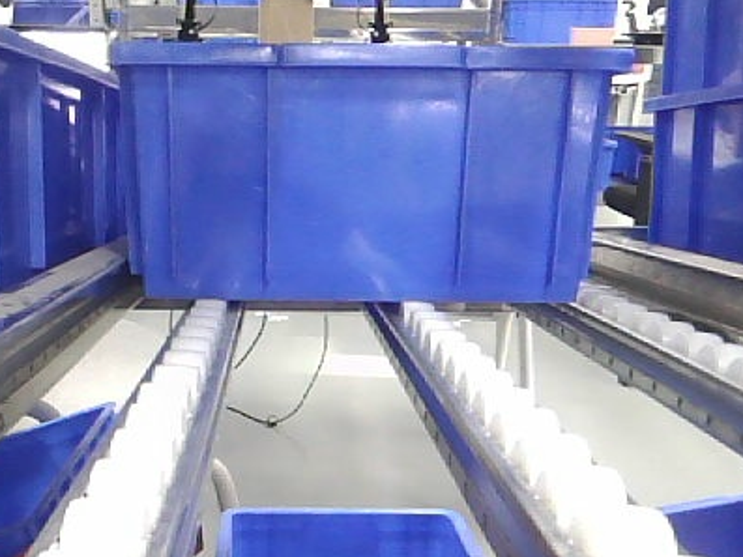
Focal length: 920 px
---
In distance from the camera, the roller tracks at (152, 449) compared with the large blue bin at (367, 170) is closer.
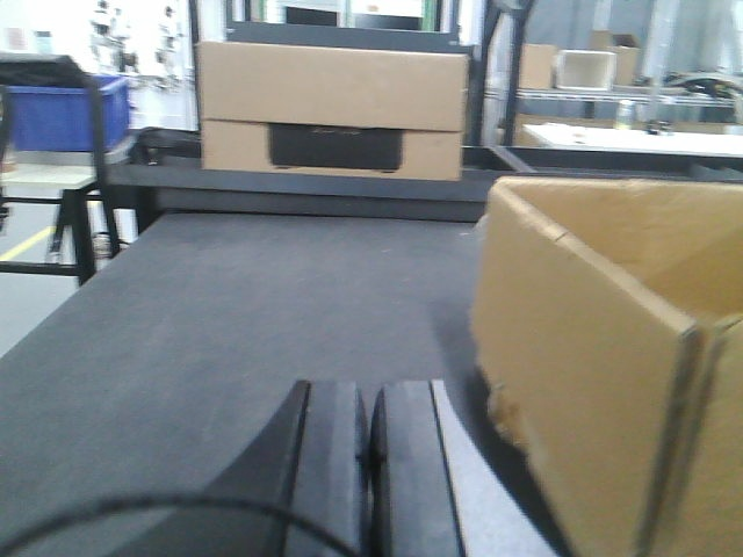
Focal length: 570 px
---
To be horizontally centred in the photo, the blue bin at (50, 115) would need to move right.
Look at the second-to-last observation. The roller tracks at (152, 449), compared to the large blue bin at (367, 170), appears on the left side in the image.
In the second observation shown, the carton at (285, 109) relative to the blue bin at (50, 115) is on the right.
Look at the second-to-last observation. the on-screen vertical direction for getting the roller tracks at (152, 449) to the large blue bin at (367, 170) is up
